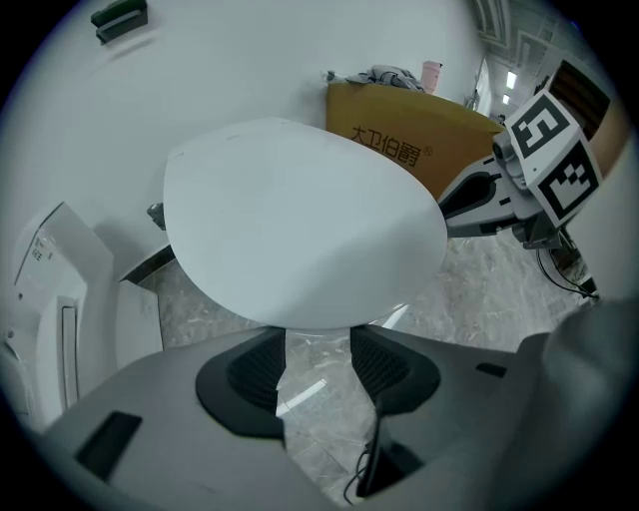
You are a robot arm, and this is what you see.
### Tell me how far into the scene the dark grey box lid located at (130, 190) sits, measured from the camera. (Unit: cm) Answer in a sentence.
I can't tell, because I don't see any dark grey box lid.

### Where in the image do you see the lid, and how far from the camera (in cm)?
(300, 239), 11.3 centimetres

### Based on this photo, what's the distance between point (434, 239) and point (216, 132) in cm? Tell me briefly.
About 64.9 centimetres, straight-line.

